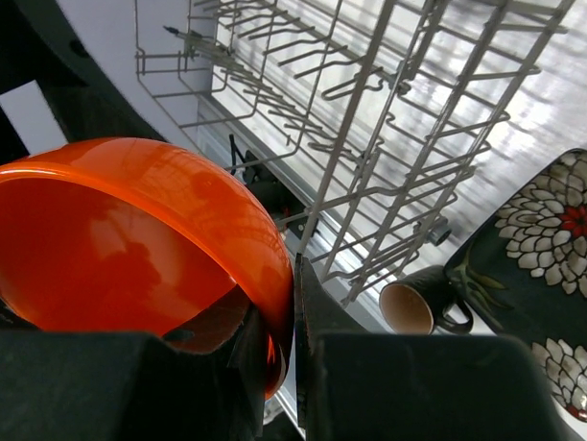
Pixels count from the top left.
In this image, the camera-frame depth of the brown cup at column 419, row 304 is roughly 42.4 cm.
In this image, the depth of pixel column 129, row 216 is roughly 15.6 cm.
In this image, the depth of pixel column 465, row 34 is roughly 33.9 cm.
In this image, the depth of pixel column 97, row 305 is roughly 15.9 cm.
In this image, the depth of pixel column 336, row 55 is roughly 46.4 cm.
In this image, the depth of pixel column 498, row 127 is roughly 35.2 cm.
